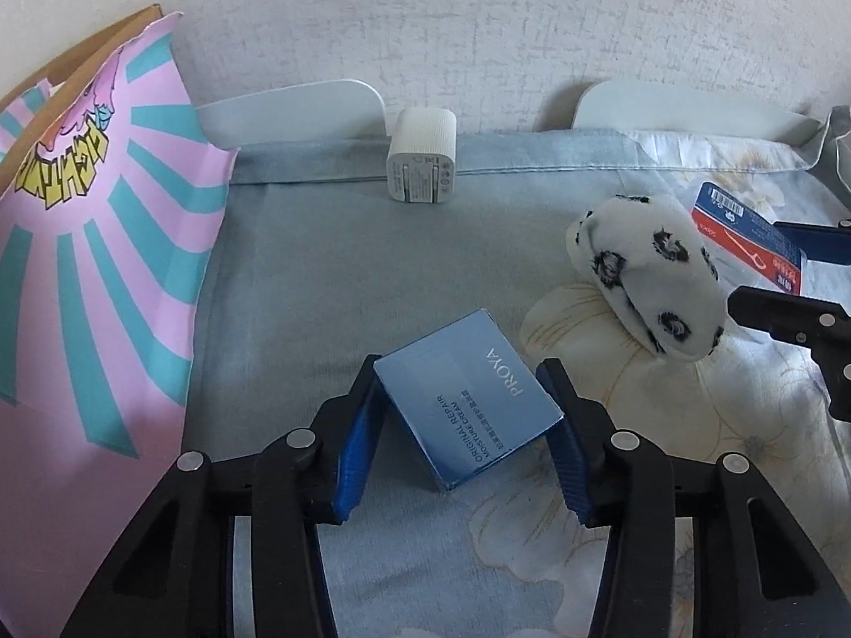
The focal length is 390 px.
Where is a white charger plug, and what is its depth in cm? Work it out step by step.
Location: (420, 165)
Opposite edges: (388, 154), (456, 156)
Size in the image = √((456 − 388)² + (156 − 154)²) = 68 px
True size ≈ 2.9 cm
Distance = focal length × true size / size in the image = 390 × 2.9 / 68 = 16.6 cm
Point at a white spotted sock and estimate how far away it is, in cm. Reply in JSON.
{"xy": [647, 287], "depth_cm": 13.5}
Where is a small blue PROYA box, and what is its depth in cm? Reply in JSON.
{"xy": [467, 397], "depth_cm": 9.4}
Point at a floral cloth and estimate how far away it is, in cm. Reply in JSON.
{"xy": [401, 577], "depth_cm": 9.2}
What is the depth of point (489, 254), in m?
0.160
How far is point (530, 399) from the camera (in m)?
0.093
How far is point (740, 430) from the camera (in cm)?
12.8
